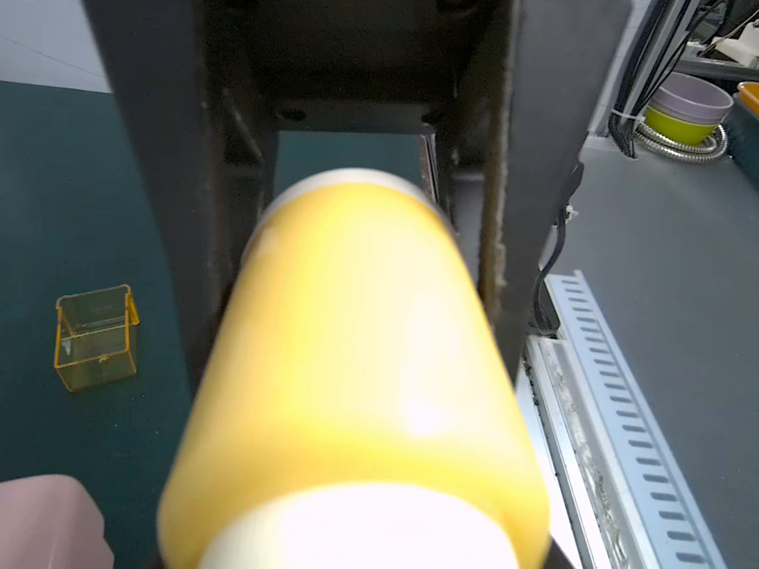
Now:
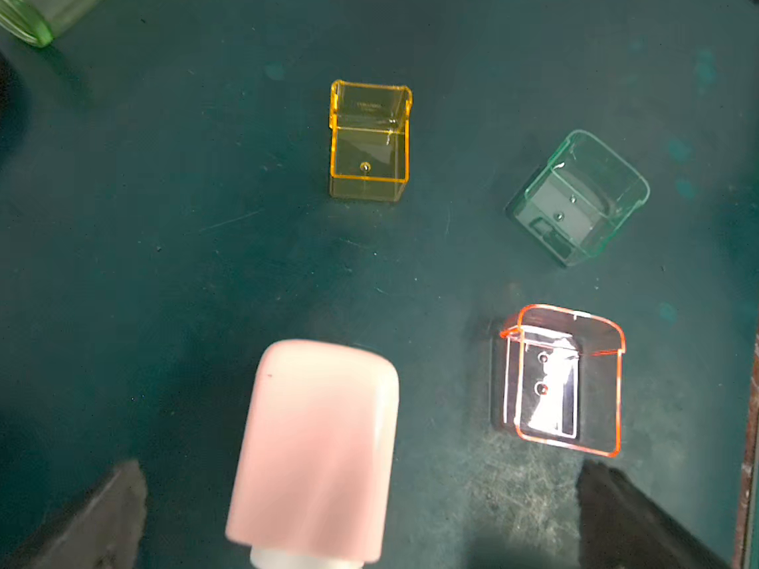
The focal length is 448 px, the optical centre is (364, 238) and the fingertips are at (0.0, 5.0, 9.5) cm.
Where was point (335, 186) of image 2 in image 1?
[67, 378]
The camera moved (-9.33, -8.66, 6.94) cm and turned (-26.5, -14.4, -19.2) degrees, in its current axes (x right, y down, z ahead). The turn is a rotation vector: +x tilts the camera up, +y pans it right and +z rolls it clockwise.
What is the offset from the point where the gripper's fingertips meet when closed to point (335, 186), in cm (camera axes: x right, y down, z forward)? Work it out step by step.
Same point in image 1: (67, 378)
Lens distortion: small
With the camera's turn undone = (67, 378) rotated by (26.5, 14.4, 19.2) degrees = (213, 88)
Disparity in x = 213 - 335 = -122 px
Pixels from centre = 213 - 364 = -151 px
Depth = (focal length * move right - pixels from centre * move ahead) / disparity = (448 * (-9.33) - (-151) * 6.94) / (-122) = (-4179.84 - (-1047.94)) / (-122) = -3131.9 / (-122) = 25.7 cm
Right of the camera ~ -1.6 cm
Down from the camera ~ -2.8 cm
Offset = (right, down, depth) - fingertips = (-1.6, -2.8, 25.7) - (0.0, 5.0, 9.5) = (-1.6, -7.8, 16.2) cm
If I closed now, would that point be between the fingertips? no
